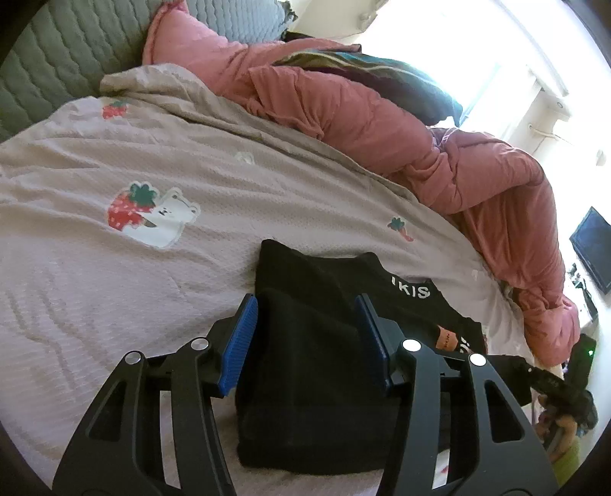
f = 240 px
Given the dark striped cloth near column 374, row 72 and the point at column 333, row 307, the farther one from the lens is the dark striped cloth near column 374, row 72.
